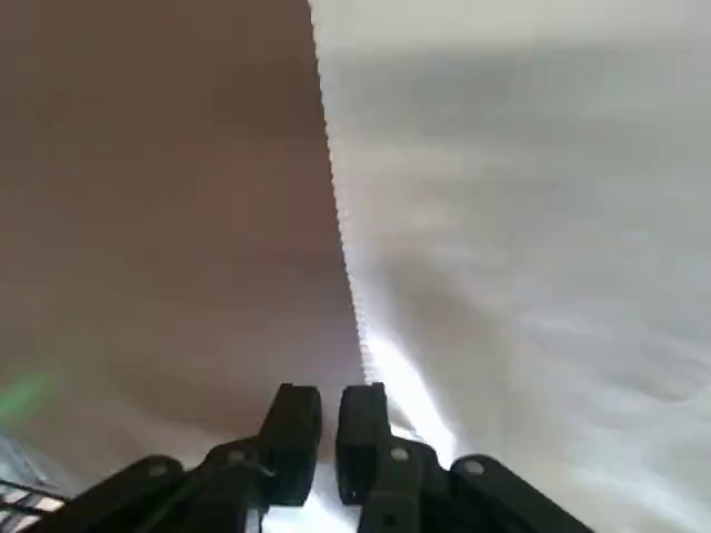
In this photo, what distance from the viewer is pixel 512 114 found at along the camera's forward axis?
170 millimetres

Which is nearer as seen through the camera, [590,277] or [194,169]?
[590,277]

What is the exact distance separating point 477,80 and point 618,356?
154 millimetres

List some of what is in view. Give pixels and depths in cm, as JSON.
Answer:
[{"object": "tablecloth", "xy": [533, 255], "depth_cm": 20.1}]

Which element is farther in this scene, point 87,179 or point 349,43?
point 87,179

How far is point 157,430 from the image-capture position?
17.19 inches

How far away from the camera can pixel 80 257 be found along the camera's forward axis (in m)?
0.313

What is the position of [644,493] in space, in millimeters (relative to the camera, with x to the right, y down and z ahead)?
(178, 138, 265)

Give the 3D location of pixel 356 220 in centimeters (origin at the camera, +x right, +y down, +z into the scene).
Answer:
(-0.1, -2.6, 22.1)

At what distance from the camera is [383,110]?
18.5 centimetres

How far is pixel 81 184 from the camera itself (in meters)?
0.271

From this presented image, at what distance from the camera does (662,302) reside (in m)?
0.193

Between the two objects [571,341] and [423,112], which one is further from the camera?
[571,341]

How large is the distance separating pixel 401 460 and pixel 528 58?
0.146 meters

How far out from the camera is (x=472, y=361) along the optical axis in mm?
249

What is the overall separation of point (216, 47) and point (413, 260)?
0.450ft

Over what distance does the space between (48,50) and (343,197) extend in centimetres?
17.4

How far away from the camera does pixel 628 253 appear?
186 millimetres
